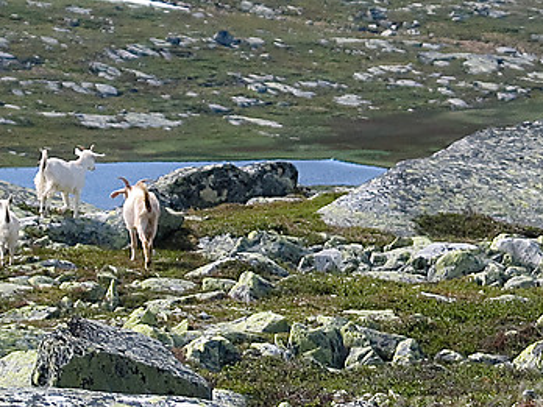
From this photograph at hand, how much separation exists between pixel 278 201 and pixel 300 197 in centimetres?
340

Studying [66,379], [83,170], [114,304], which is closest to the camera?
[66,379]

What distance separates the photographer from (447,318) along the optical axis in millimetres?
23813

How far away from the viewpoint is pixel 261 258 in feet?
108

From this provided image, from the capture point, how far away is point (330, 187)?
6367cm

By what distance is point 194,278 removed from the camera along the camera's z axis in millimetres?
30790

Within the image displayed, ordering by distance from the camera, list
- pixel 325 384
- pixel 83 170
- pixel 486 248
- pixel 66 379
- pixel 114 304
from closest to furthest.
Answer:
pixel 66 379 < pixel 325 384 < pixel 114 304 < pixel 486 248 < pixel 83 170

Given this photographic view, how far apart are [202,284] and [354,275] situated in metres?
4.65

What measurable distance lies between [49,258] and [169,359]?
65.2ft

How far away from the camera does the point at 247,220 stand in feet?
145

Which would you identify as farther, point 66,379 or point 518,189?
point 518,189

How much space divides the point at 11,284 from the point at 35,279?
30.4 inches

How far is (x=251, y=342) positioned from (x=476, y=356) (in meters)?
4.11

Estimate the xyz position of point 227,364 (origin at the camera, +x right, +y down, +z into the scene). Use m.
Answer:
(-0.75, 2.73, 19.55)

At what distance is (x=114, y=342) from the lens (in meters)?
15.6

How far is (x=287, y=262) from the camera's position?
35.0m

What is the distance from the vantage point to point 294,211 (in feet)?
157

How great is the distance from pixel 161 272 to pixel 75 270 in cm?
254

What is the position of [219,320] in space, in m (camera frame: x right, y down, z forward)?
(-1.08, 2.44, 24.04)

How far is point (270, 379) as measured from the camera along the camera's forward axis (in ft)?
60.8

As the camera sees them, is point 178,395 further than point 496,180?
No

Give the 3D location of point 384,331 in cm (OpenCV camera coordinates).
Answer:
(225, 254, 2261)

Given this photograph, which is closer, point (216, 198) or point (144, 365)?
point (144, 365)
